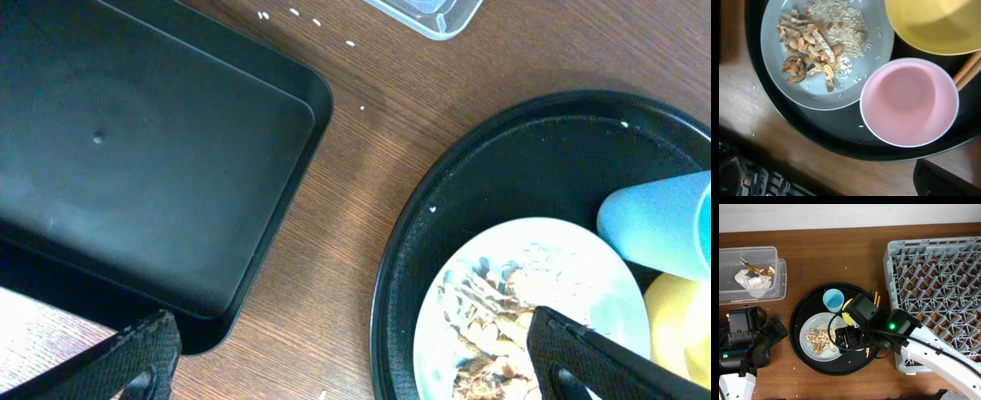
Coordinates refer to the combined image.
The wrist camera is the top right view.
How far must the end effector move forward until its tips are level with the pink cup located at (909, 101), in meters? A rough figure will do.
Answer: 0.13 m.
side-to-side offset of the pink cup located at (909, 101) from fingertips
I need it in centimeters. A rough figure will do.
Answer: 10 cm right.
